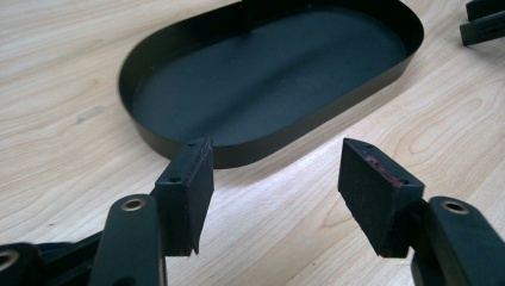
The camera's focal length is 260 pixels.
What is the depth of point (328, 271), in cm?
15.1
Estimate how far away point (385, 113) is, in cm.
22.4
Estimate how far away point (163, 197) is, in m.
0.068
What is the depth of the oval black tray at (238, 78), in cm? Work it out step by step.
Actual size ≈ 29.0 cm
Edge pixels: (135, 120), (419, 21)
Apparent size = sqrt((419 - 135)^2 + (120 - 21)^2) = 301 px
Distance = focal length * actual size / apparent size = 260 * 29.0 / 301 = 25.0 cm
